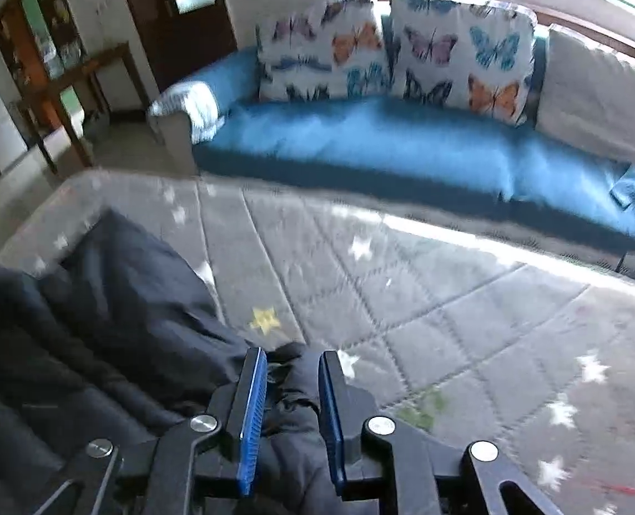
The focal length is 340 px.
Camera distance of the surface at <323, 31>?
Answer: 44.7 inches
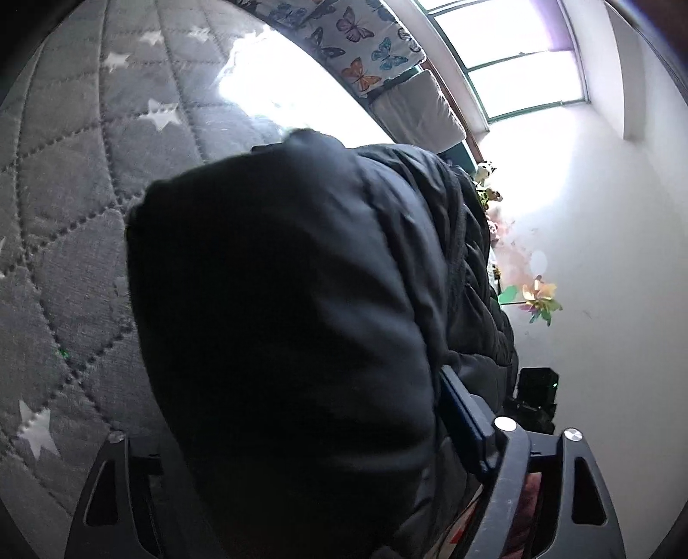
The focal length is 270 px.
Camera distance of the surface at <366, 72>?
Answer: 44.8 inches
